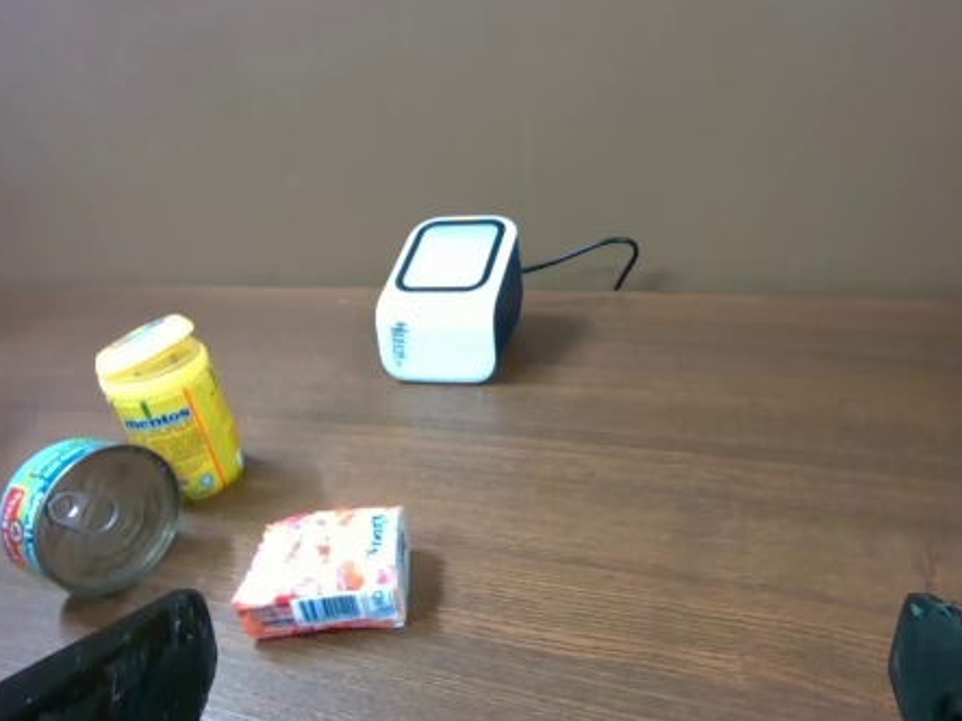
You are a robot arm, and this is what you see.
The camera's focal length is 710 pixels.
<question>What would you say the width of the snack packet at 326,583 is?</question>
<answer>It measures about 7.1 cm.</answer>
